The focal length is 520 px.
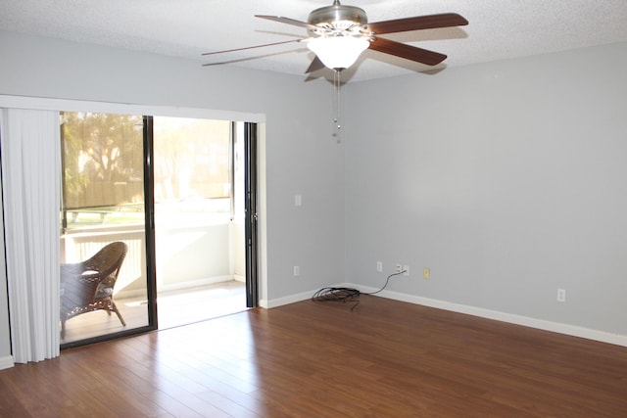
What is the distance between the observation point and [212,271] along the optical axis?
267 inches

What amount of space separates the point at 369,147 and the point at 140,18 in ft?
10.2

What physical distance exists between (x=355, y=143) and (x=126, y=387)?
12.1 feet

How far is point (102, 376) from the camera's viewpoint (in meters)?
3.66

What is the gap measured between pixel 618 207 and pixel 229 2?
134 inches

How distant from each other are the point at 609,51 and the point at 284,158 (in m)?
3.12

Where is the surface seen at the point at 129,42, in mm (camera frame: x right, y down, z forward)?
(-1453, -1317, 4074)

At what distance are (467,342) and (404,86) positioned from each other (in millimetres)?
2722

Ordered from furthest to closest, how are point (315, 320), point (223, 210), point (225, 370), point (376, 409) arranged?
point (223, 210) > point (315, 320) > point (225, 370) > point (376, 409)

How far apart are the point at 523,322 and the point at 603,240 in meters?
1.04

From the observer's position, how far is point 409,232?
559 centimetres

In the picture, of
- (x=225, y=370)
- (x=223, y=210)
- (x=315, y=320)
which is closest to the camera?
(x=225, y=370)

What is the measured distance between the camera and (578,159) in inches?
172

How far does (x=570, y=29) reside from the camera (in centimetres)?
370

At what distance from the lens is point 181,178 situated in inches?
251

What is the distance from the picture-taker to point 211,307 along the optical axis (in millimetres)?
5559

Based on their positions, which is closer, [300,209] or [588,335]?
[588,335]

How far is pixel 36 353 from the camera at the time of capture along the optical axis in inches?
156

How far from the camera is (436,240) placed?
211 inches

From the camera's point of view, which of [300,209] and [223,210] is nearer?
[300,209]

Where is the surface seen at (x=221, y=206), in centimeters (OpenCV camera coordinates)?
(-121, -4, 679)

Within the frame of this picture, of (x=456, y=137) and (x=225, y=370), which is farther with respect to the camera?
(x=456, y=137)

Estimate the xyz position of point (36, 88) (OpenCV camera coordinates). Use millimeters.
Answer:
(-2081, -906, 3873)
